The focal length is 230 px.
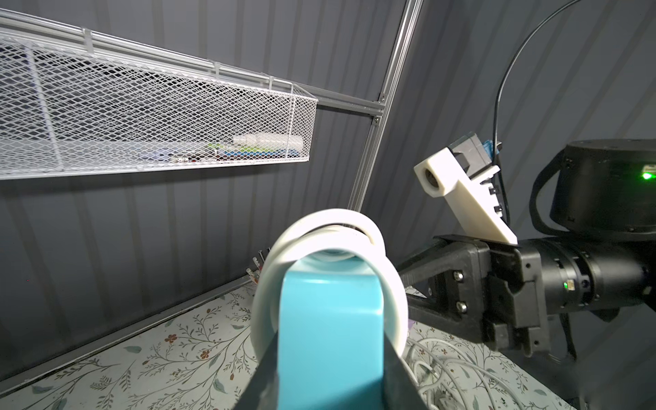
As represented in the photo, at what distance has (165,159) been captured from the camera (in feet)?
0.937

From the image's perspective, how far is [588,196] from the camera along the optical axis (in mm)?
163

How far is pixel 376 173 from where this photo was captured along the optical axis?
2.665ft

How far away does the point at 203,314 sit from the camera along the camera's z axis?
19.75 inches

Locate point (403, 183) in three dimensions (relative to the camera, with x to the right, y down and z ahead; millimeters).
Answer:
(247, -64, 749)

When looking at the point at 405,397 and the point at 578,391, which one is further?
the point at 578,391

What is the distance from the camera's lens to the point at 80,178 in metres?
0.325

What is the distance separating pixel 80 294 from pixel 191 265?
0.556 ft

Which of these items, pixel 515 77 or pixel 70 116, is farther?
pixel 515 77

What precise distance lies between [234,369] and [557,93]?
833 millimetres

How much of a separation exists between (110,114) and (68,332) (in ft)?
1.232

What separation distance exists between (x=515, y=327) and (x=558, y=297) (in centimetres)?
5.7

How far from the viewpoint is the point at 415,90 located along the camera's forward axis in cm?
67.7

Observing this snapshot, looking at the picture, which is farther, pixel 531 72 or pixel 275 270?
pixel 531 72

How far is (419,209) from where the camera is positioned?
727 mm

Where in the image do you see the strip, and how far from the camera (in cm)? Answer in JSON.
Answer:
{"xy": [330, 319], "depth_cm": 7.0}

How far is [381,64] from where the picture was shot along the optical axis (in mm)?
665

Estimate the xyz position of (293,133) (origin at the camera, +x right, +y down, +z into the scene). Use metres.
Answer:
(-0.062, -0.122, 0.419)
